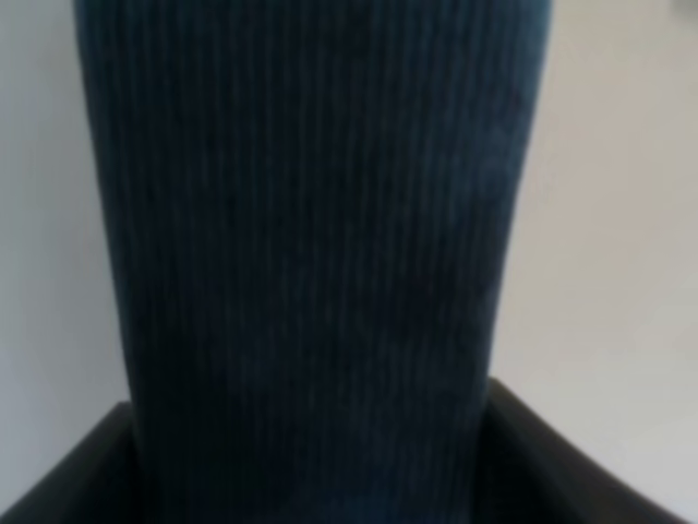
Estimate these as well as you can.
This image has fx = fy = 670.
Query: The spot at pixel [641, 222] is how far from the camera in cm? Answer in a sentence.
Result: The estimated depth of the spot at pixel [641, 222] from the camera is 31.3 cm.
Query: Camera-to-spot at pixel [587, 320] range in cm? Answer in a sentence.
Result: From the lens, the spot at pixel [587, 320] is about 32.0 cm away.
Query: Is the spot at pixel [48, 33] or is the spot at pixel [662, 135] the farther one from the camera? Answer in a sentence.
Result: Of the spot at pixel [48, 33] and the spot at pixel [662, 135], the one sitting further away is the spot at pixel [662, 135].
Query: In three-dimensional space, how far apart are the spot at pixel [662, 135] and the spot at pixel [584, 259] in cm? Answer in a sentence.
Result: Measured in 3D, the distance from the spot at pixel [662, 135] to the spot at pixel [584, 259] is 6.5 cm.
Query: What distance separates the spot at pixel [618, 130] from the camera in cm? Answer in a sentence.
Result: The scene depth at the spot at pixel [618, 130] is 30.1 cm.
